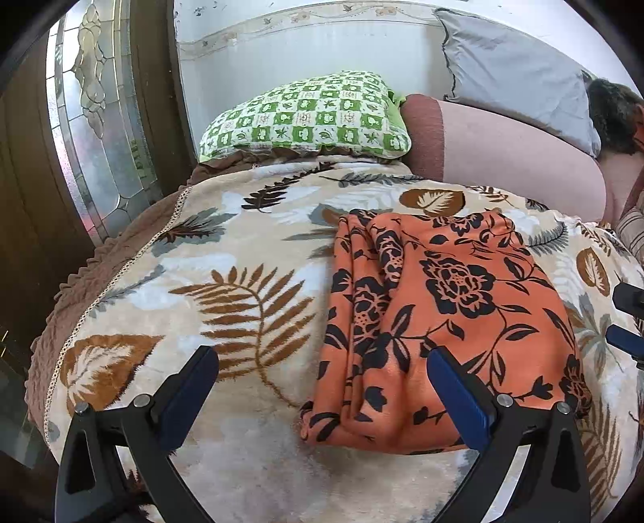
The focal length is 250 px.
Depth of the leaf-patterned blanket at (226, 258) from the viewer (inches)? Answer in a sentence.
The camera is separated from the leaf-patterned blanket at (226, 258) by 11.6 in.
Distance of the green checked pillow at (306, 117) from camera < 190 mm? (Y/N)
N.
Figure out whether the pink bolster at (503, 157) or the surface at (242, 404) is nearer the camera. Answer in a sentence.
Comparing the surface at (242, 404) and the pink bolster at (503, 157), the smaller distance from the camera belongs to the surface at (242, 404).
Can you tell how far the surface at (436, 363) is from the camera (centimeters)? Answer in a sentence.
The surface at (436, 363) has a depth from the camera of 9.6 cm.
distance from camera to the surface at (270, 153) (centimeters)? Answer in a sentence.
Seen from the camera, the surface at (270, 153) lies at a depth of 44.4 cm.
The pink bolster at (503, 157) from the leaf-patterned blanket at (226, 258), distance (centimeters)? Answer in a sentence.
The distance from the pink bolster at (503, 157) to the leaf-patterned blanket at (226, 258) is 65.5 cm.
